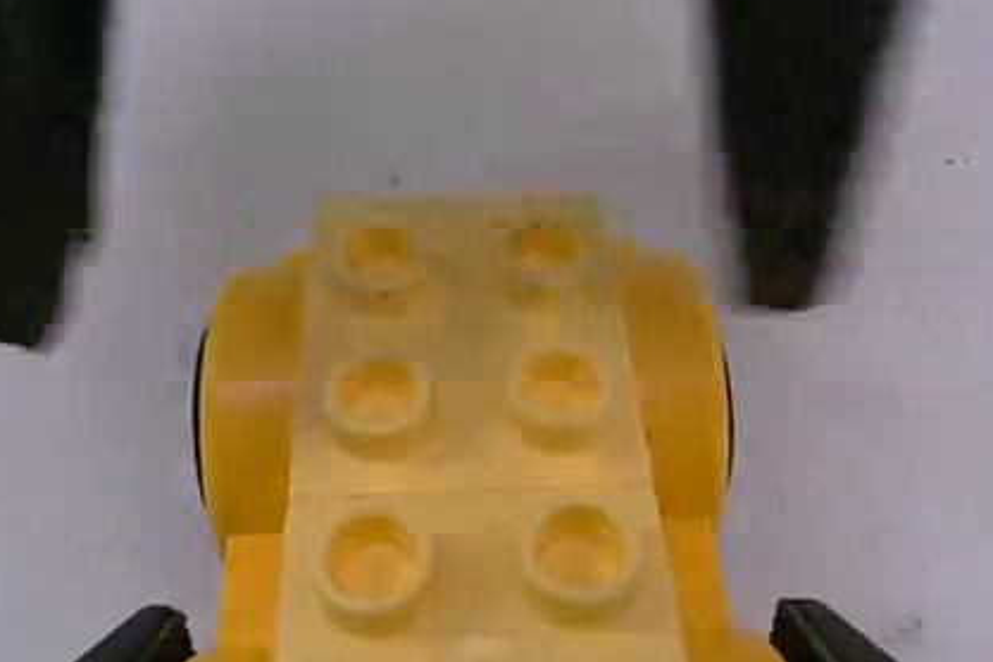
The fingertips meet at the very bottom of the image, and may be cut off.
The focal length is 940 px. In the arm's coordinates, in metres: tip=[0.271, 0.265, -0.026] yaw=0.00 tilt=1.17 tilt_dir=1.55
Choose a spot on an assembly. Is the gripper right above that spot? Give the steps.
Assembly: at (482, 556)
Spot straight below the gripper: (492, 658)
Error right in the image ≈ -0.001 m
Error up in the image ≈ -0.003 m
Image right, in the arm's axes = (cos(yaw), sin(yaw)) = (cos(0.00), sin(0.00)) = (1.000, 0.000)
Image up, in the arm's axes = (-sin(yaw), cos(yaw)) = (0.000, 1.000)
Move = error right × image right + error up × image up = -0.001 × (1.000, 0.000) + (-0.003) × (0.000, 1.000) = (-0.001, -0.003) m
New position = tip + move = (0.271, 0.265) + (-0.001, -0.003) = (0.270, 0.262) m
Length of the move = √((-0.001)² + (-0.003)²) = 0.003 m
Lined up (within 0.02 m)? 0.003 < 0.02, so yes
